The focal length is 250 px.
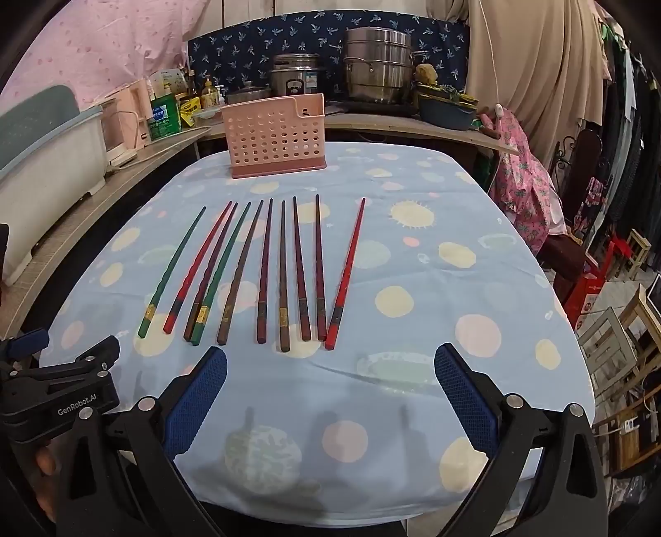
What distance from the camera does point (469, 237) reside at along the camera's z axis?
296mm

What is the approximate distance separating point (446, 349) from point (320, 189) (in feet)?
1.116

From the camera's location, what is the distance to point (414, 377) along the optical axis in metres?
0.174

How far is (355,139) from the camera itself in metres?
0.733

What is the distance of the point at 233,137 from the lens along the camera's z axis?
39.6 centimetres

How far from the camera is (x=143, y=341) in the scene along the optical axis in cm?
19.5

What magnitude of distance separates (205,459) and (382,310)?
18.8 centimetres

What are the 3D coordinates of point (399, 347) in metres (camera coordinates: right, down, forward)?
(0.054, 0.055, 0.194)

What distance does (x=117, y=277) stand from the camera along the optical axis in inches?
10.19

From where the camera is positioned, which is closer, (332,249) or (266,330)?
(266,330)

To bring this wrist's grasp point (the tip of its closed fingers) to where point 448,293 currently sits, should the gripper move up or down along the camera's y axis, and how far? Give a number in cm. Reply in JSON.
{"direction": "up", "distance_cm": 2.2}

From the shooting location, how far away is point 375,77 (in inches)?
27.67

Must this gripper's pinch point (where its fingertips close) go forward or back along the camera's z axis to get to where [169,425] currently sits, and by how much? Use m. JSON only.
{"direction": "back", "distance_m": 0.072}

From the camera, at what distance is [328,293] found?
0.237m

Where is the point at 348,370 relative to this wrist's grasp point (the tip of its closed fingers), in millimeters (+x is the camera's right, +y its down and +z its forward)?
(11, 33, 53)

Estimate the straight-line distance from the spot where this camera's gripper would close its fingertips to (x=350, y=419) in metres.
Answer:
0.066

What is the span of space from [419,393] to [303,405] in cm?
8.4

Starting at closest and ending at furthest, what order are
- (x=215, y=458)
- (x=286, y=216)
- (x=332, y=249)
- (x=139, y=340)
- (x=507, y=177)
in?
(x=215, y=458)
(x=139, y=340)
(x=332, y=249)
(x=286, y=216)
(x=507, y=177)

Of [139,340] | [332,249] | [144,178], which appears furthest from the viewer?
[144,178]

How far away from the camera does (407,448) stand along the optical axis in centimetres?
13.7

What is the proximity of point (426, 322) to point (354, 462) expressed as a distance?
0.130m

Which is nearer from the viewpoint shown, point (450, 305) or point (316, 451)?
point (316, 451)

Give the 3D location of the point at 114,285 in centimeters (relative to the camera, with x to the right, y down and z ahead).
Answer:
(-29.1, 1.0, 24.9)

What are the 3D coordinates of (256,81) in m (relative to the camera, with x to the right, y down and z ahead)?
(-0.396, -1.019, 1.003)

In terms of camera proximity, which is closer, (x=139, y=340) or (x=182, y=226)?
(x=139, y=340)

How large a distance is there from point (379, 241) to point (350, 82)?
85.1 cm

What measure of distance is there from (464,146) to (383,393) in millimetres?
939
